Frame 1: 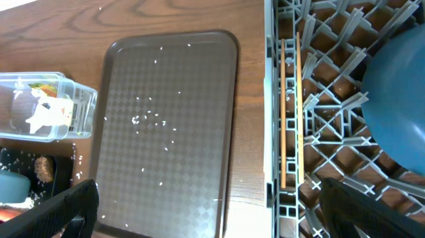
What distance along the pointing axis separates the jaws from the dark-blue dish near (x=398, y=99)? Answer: About 15.0cm
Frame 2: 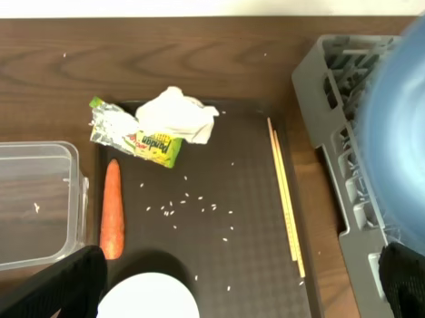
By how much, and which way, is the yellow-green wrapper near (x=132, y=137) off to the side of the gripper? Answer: 16.3cm to the left
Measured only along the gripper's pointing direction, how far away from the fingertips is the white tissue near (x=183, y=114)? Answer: About 36.4cm
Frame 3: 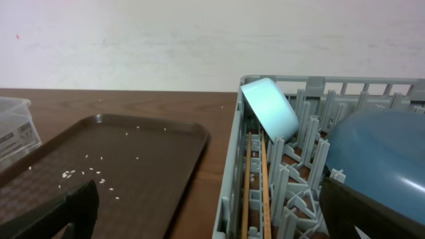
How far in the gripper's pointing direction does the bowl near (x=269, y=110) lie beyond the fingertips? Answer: About 21.7cm
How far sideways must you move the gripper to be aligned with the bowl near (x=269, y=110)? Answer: 8.3cm to the right
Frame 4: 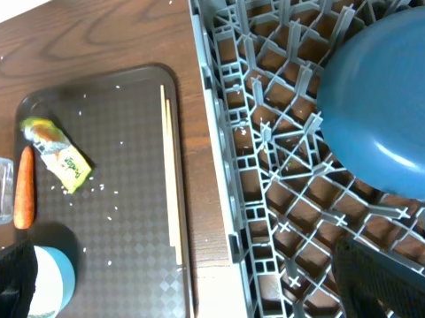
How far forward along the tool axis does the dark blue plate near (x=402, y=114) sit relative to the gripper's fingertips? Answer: About 18.3cm
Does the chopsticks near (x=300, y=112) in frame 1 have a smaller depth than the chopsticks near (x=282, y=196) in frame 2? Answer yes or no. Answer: Yes
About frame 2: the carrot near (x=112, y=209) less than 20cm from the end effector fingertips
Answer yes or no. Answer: No
